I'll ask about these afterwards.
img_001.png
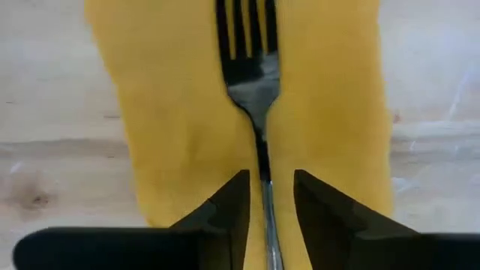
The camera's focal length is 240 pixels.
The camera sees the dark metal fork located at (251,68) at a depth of 12.3 cm.
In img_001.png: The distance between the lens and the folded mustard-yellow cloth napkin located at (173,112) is 12.7 cm.
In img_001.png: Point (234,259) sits 7.2 cm from the camera.
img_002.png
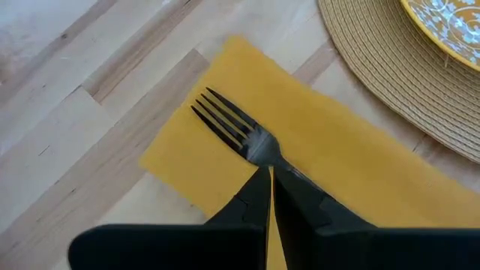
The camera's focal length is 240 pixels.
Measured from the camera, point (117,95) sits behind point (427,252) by 14.4 cm.
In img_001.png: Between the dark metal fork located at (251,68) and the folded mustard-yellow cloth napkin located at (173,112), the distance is 4.6 cm.
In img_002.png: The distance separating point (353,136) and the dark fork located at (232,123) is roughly 8.5 cm.
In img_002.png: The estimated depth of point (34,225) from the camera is 16.7 cm.
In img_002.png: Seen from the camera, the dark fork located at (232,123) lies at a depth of 17.2 cm.
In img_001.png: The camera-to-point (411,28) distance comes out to 12.1 cm.
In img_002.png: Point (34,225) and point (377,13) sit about 29.6 cm from each other.
